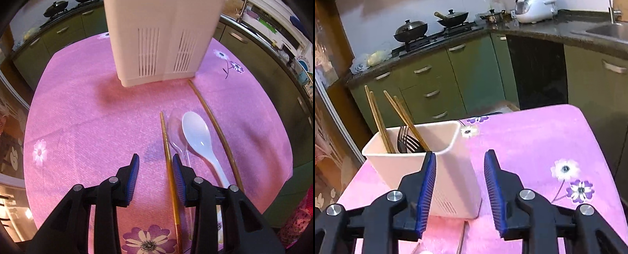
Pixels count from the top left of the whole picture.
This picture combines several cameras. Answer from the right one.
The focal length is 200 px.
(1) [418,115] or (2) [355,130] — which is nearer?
(2) [355,130]

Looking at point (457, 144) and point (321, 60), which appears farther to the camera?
point (321, 60)

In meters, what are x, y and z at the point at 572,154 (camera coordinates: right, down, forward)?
(0.198, 0.056, 0.358)

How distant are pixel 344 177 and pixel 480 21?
1849mm

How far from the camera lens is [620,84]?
0.60 meters

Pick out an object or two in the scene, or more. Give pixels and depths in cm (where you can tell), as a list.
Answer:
- holder [439,171]
- dark fork [405,140]: 29.1 cm

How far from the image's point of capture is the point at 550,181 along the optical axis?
0.33 m

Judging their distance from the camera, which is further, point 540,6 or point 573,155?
point 540,6

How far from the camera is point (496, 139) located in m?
0.47

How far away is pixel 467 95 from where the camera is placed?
179.1 cm

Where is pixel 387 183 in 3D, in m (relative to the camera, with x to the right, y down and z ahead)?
(-0.130, 0.093, 0.292)

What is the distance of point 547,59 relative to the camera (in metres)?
1.00

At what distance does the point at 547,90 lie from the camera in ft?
3.82

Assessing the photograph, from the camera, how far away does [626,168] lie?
69.8 centimetres

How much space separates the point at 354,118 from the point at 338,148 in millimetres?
497

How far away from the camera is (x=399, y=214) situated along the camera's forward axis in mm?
76

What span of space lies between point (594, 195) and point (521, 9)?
1.33 m

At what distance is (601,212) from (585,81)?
2.361 ft
